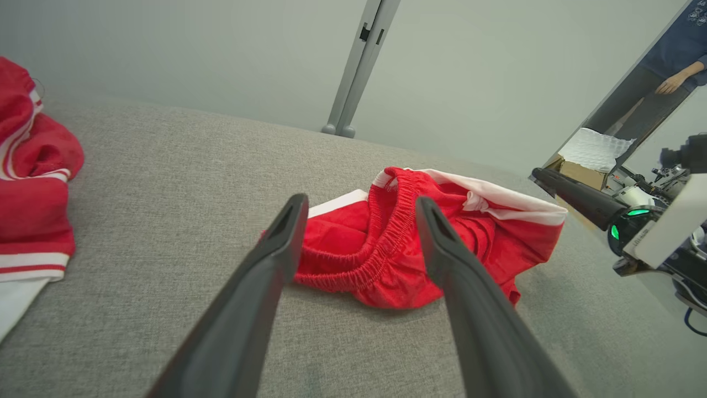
I want to know how far the spot at pixel column 314, row 53 is from the camera. Round it. -> approximately 56 cm
Measure the spot at pixel column 314, row 53 to the spot at pixel column 293, row 147, straight line. Round it. -> approximately 34 cm
What is the true 3D distance from the spot at pixel column 530, row 142 to the spot at pixel column 376, row 108? Round it. -> approximately 60 cm
From where this photo was taken, how far away is the spot at pixel column 618, row 302? Round it. -> approximately 33 cm
